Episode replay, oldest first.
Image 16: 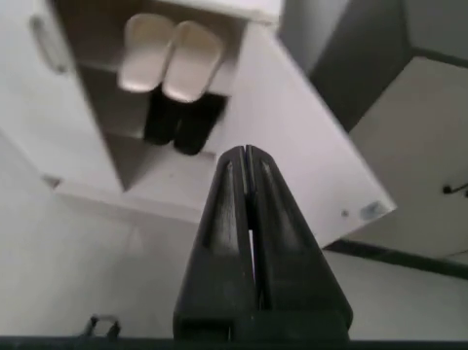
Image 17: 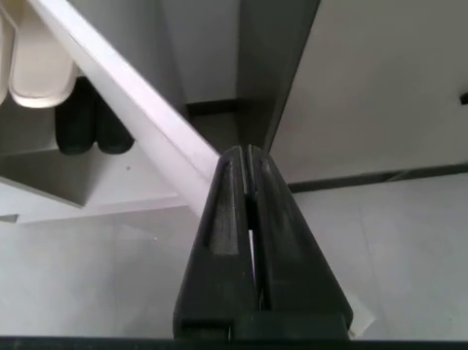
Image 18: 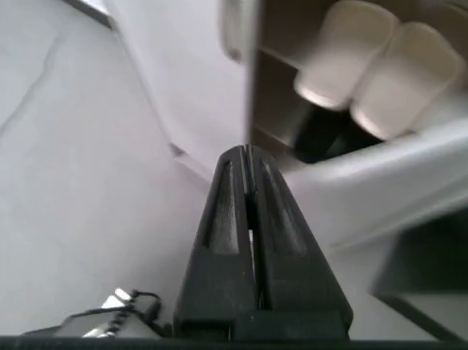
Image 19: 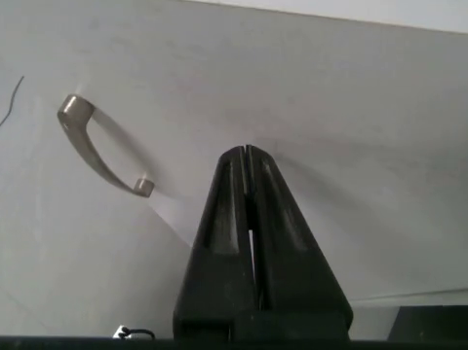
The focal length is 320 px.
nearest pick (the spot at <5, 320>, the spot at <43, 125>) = spot at <5, 320>
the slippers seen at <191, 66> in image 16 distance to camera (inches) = 22.7
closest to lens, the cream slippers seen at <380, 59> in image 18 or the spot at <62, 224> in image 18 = cream slippers seen at <380, 59> in image 18
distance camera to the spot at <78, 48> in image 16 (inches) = 22.8
